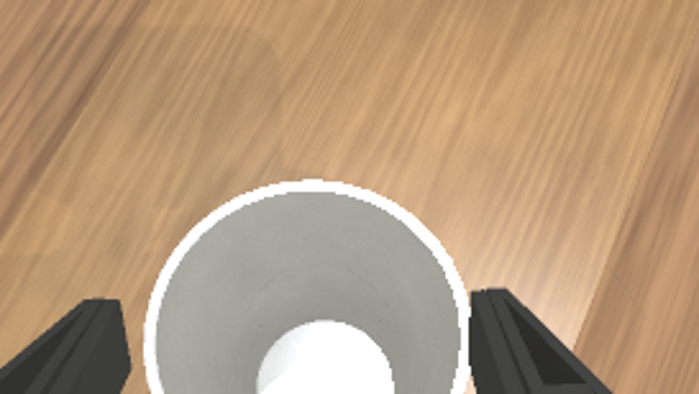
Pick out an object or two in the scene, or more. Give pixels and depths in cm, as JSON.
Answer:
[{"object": "cup", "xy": [308, 341], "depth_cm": 30.6}]

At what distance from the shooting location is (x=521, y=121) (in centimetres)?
34.8

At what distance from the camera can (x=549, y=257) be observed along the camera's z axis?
12.73 inches

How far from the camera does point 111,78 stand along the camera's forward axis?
0.358 meters

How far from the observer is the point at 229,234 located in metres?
0.219

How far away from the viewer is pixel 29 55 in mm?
366

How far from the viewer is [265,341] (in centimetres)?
29.6
